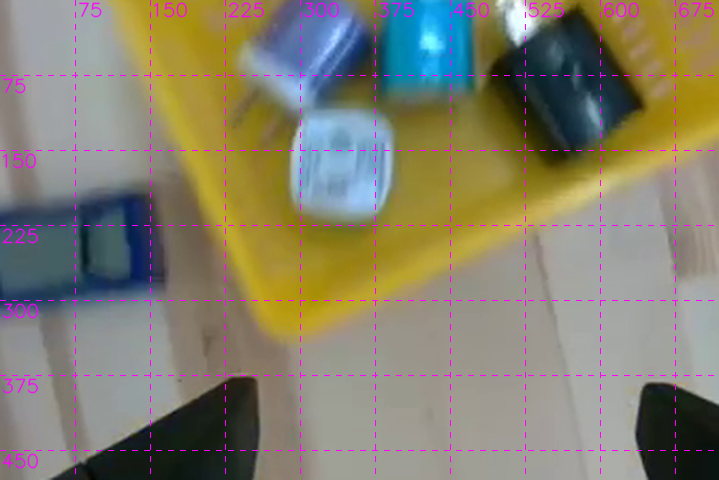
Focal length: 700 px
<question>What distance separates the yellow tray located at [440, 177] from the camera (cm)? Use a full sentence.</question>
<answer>The camera is separated from the yellow tray located at [440, 177] by 23.9 cm.</answer>
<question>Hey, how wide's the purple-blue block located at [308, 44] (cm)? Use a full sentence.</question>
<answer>The width across the purple-blue block located at [308, 44] works out to 3.0 cm.</answer>
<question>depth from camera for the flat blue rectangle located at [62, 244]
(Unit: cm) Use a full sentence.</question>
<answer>From the look of it, the flat blue rectangle located at [62, 244] is 23.5 cm from the camera.</answer>
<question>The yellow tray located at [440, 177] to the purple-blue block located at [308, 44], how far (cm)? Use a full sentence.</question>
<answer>Going straight from the yellow tray located at [440, 177] to the purple-blue block located at [308, 44] covers 6.3 cm.</answer>
